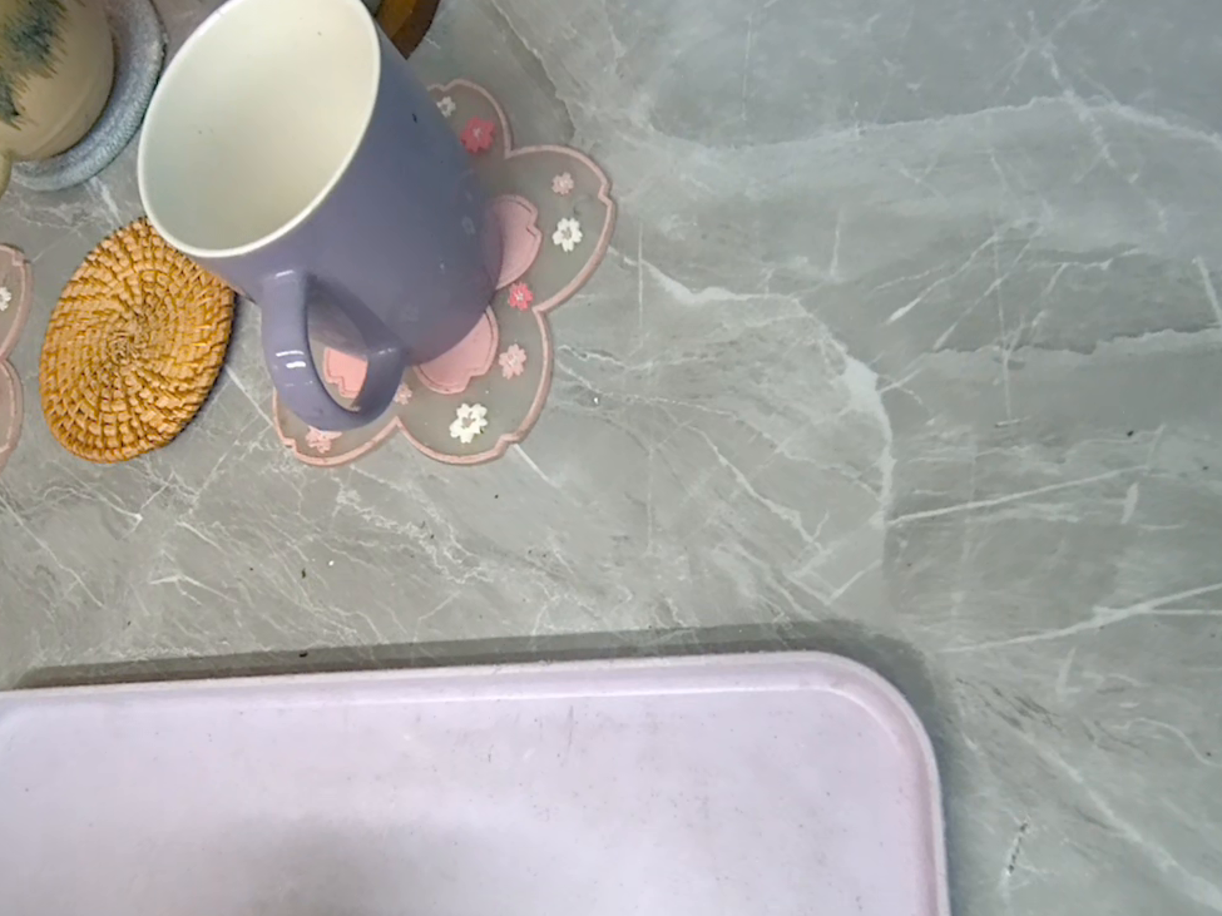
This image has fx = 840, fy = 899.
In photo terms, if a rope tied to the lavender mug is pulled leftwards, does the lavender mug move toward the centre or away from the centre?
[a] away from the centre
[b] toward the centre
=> [a]
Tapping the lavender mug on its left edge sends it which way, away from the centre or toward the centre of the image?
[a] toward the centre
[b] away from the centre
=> [a]
